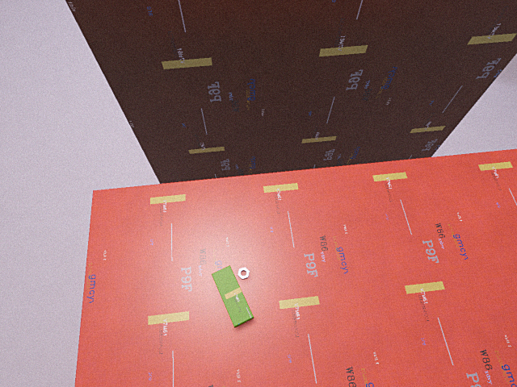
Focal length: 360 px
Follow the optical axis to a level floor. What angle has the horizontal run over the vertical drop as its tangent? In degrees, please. 26°.
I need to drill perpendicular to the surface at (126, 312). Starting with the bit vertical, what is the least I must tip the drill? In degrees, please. 0°.
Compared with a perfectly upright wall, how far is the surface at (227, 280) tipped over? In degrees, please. 90°.
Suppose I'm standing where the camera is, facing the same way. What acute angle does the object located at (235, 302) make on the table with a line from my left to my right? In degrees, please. 64°.
